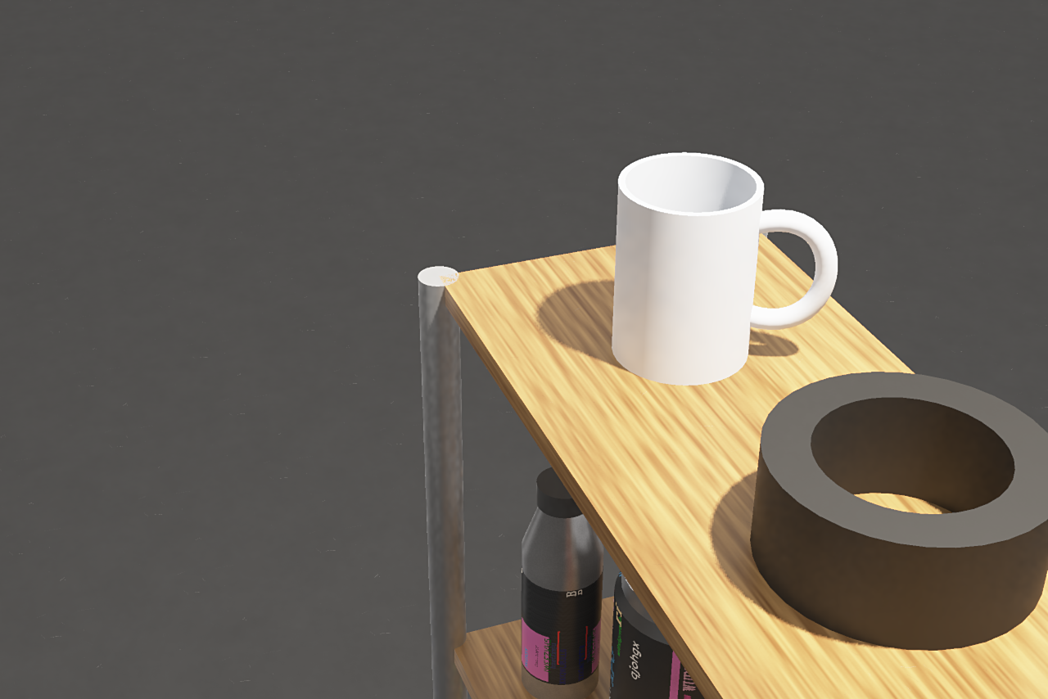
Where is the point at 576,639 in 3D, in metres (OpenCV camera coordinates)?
(0.029, 0.162, 0.862)

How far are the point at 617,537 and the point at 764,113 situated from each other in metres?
2.374

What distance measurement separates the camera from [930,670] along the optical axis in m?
0.556

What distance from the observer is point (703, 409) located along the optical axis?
69.8 cm

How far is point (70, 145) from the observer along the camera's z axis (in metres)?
2.763

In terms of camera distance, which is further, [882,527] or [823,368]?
[823,368]

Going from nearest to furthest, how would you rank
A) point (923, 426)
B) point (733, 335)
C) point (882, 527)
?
point (882, 527), point (923, 426), point (733, 335)

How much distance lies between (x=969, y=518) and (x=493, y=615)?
119.3cm

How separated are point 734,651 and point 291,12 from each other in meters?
2.974

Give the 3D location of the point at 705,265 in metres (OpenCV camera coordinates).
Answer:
(0.080, -0.037, 0.682)

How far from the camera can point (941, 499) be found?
636mm

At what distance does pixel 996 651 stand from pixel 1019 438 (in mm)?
84

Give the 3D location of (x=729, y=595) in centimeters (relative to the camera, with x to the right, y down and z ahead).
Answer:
(7.8, 9.4, 59.0)

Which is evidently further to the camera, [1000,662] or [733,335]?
[733,335]

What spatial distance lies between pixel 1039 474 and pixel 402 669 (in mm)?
1144

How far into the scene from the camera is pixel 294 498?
6.184 ft

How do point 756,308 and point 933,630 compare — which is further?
point 756,308

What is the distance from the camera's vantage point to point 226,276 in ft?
7.734

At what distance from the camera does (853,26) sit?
10.822 ft

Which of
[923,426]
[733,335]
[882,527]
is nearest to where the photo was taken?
[882,527]

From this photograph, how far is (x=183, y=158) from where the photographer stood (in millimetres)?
2718

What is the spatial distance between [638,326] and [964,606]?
0.213 meters

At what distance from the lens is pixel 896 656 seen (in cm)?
56.2
